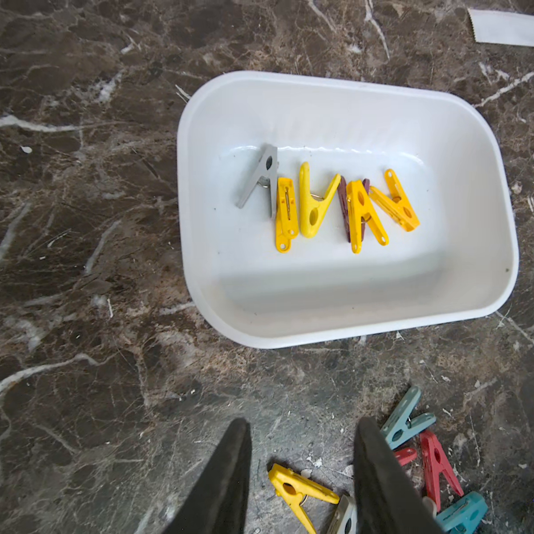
[request] From the camera's viewpoint, on which side of the yellow clothespin near (294, 486) is the half-hidden pale teal plastic clothespin near (398, 430) located: left or right?
[reply] Right
[request] One person says the half-hidden pale teal plastic clothespin near (398, 430) is left of the yellow clothespin near (294, 486) in the camera view; another says right. Which word did the mistaken person use: left or right?
[reply] Left
